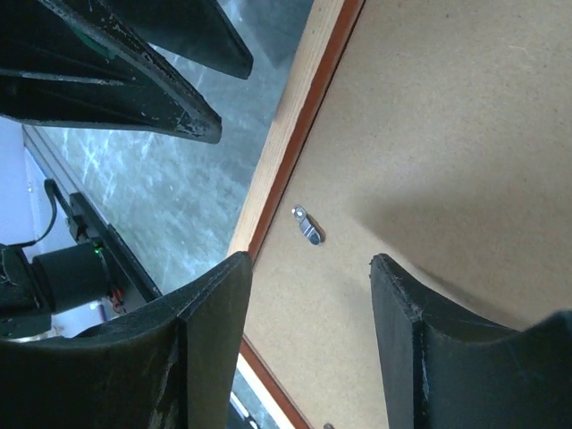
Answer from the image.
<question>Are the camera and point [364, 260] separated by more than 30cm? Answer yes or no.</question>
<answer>No.</answer>
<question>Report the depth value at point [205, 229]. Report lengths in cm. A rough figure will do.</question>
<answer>29cm.</answer>
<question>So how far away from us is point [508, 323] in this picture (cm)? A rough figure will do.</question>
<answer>13cm.</answer>
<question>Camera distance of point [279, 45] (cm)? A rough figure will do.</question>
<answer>19cm.</answer>
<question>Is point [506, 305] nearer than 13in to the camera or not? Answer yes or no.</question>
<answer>Yes.</answer>
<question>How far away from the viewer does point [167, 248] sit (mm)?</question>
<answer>346mm.</answer>
